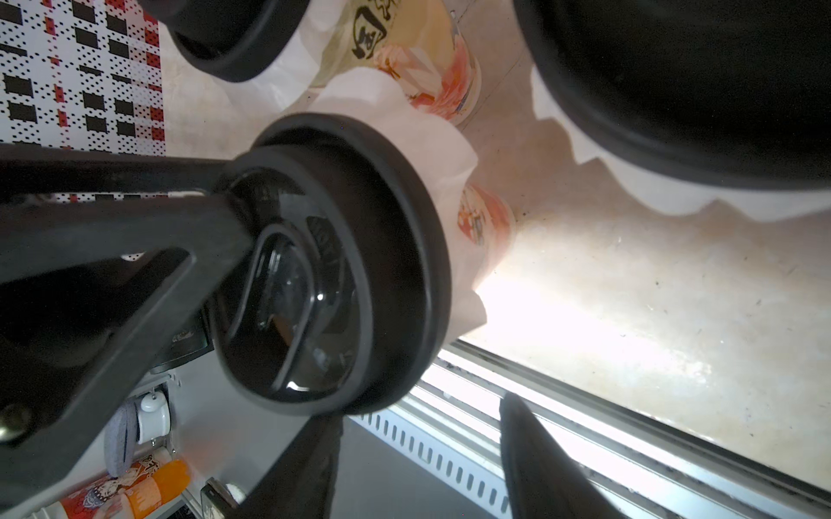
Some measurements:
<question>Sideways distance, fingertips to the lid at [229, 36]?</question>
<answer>Left by 5.8 cm.</answer>
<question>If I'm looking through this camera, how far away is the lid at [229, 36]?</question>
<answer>8.8 cm.</answer>
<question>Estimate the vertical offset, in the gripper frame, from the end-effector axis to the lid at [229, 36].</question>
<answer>Up by 10.4 cm.</answer>
